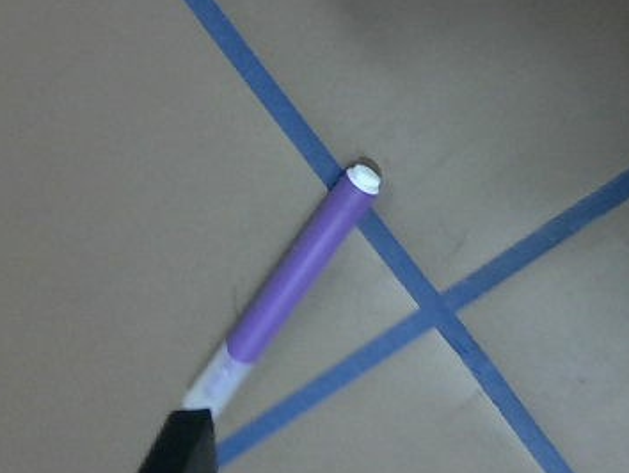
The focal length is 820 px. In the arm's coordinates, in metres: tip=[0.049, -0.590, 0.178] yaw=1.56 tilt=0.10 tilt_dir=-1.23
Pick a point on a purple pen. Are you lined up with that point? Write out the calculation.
Purple pen: at (350, 196)
Spot straight below the gripper: (471, 205)
Offset right in the picture: about -0.047 m
Offset up in the picture: about 0.005 m
Picture right, in the arm's axes = (cos(yaw), sin(yaw)) = (cos(1.56), sin(1.56)) = (0.011, 1.000)
Picture up, in the arm's axes = (-sin(yaw), cos(yaw)) = (-1.000, 0.011)
Move = offset right * picture right + offset up * picture up = -0.047 * (0.011, 1.000) + 0.005 * (-1.000, 0.011) = (-0.006, -0.047) m
New position = tip + move = (0.049, -0.590) + (-0.006, -0.047) = (0.043, -0.637) m
Length of the move = sqrt((-0.006)^2 + (-0.047)^2) = 0.047 m
Lined up (within 0.02 m)? 0.047 >= 0.02, so no
